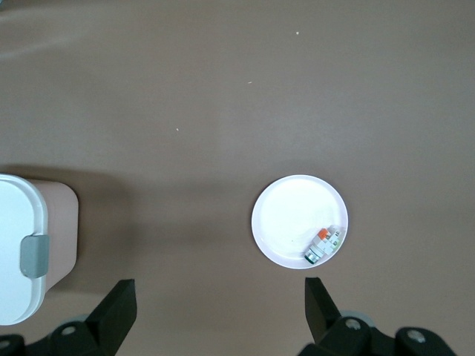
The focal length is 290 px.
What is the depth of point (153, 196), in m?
0.577
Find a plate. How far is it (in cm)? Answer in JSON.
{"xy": [299, 205], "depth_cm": 56.2}
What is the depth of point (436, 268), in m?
0.564
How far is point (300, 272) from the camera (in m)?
0.576
